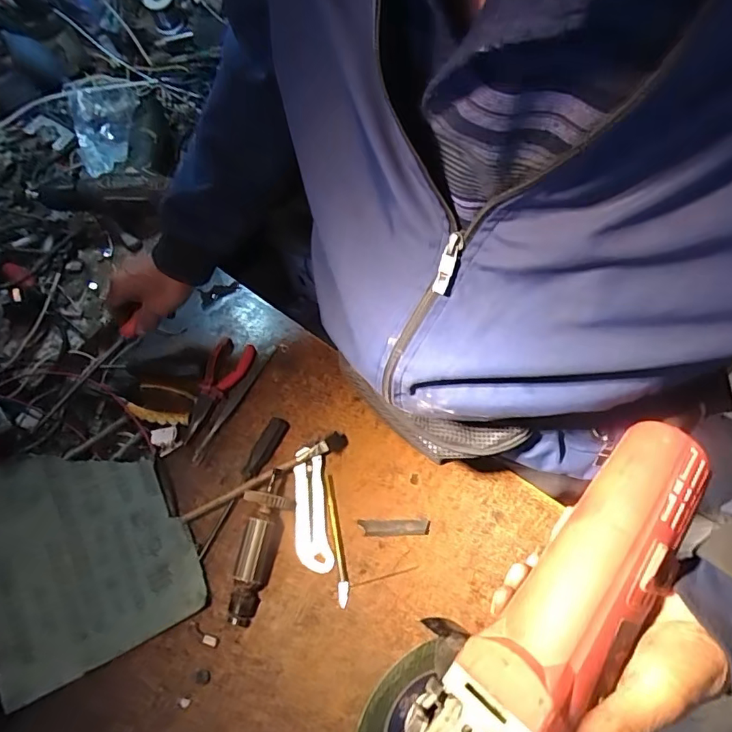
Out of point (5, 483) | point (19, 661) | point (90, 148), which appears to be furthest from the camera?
point (90, 148)

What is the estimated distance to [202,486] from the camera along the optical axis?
0.57 metres

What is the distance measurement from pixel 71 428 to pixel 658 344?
24.14 inches

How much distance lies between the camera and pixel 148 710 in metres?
0.48

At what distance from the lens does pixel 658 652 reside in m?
0.27

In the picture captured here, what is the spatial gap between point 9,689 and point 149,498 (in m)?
0.20

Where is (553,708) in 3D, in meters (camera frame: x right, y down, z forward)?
(0.094, 0.172, 0.255)

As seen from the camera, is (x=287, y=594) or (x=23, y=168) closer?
(x=287, y=594)

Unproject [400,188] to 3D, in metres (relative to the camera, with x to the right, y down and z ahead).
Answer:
(0.020, -0.101, 0.291)

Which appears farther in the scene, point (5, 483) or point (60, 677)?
point (5, 483)

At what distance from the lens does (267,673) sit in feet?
1.59

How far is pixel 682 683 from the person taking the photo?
254 millimetres

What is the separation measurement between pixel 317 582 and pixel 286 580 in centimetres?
3.3

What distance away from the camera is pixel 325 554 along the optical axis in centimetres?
52.7

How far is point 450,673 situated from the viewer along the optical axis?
0.29 meters

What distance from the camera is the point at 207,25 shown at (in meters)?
0.86

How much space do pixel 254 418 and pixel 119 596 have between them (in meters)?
0.23

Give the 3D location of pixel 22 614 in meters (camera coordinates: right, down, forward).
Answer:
(-0.334, 0.242, 0.495)

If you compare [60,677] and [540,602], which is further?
[60,677]

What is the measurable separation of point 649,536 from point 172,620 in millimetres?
445

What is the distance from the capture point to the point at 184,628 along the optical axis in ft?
1.66

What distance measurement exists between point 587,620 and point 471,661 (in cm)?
6.9

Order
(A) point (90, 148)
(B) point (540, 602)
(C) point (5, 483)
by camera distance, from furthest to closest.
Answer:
(A) point (90, 148) → (C) point (5, 483) → (B) point (540, 602)
